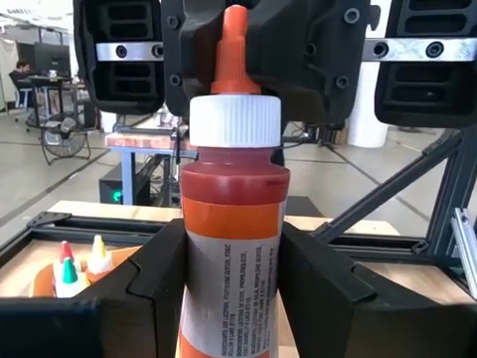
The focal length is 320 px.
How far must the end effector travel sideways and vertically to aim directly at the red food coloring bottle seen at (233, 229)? left: 3 mm / up: 13 mm
